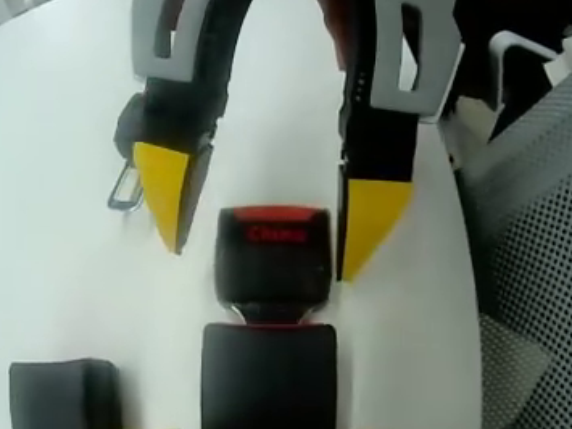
> I'm trying to tell which is farther from the camera, point (121, 407) or point (464, 239).
point (464, 239)
> I'm trying to tell which is farther from the camera, point (186, 34) or point (210, 223).
point (210, 223)
> I'm trying to tell which is farther from the camera, point (393, 370) or point (509, 218).
point (509, 218)
> Tell me if point (460, 344) is beyond 2 in from the camera. (yes/no)
yes
